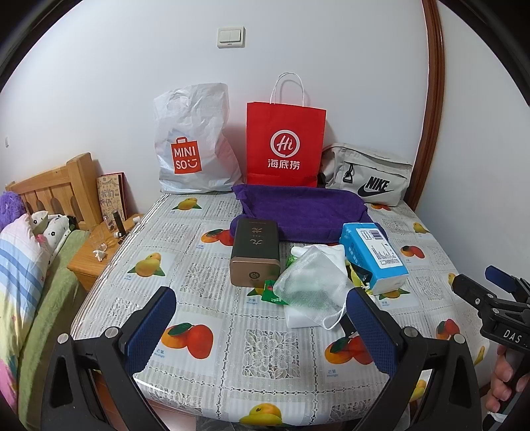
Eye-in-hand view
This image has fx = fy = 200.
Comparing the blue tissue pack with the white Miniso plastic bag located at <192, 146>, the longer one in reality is the white Miniso plastic bag.
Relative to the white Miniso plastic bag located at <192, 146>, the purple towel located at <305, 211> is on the right in the image.
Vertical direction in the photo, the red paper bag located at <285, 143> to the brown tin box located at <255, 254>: down.
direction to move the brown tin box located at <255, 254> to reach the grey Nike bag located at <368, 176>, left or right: right
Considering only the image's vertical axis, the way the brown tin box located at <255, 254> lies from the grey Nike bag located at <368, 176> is down.
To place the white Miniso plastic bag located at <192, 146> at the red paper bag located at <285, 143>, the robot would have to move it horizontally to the right in the image.
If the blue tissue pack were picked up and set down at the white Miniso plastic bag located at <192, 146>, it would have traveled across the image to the left.
